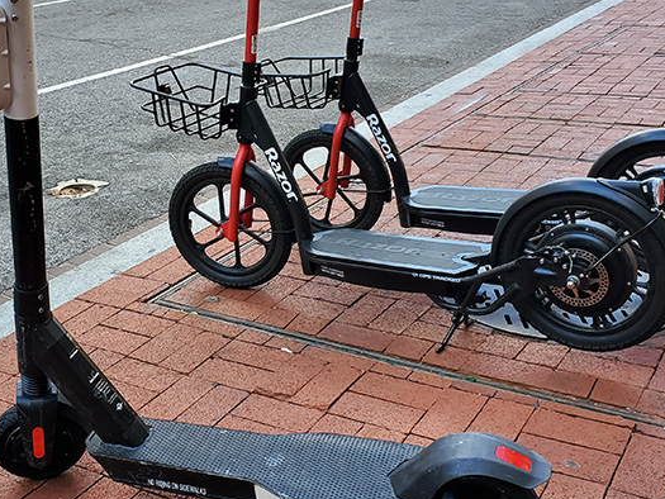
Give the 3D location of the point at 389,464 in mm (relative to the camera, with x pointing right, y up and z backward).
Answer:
(164, -623, -2741)

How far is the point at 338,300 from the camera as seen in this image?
4.18 metres

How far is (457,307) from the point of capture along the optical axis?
3699 millimetres

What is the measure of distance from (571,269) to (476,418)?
0.65 m

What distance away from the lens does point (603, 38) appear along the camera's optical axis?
9992mm

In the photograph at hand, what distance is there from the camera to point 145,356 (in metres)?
3.70

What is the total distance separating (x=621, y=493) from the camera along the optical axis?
111 inches

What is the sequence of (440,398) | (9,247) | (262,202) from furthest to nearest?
(9,247), (262,202), (440,398)

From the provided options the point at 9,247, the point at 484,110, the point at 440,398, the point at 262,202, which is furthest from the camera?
the point at 484,110

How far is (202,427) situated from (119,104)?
5389 millimetres

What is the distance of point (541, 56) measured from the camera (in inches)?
365

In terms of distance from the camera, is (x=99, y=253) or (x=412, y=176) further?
(x=412, y=176)

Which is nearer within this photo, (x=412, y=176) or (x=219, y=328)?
(x=219, y=328)

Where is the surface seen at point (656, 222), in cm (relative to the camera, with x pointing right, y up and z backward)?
(111, 9, -329)

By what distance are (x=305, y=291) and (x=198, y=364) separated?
0.79 meters

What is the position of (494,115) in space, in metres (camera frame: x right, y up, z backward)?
(1.21, 1.00, -7.07)

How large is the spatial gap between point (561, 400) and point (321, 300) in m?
1.23

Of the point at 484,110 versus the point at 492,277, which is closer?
the point at 492,277

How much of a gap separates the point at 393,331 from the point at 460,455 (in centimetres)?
142

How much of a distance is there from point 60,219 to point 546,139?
324cm

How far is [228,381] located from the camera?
11.5 feet

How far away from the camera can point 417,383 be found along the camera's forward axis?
3.47m

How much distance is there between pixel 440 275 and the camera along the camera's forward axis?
12.0 ft
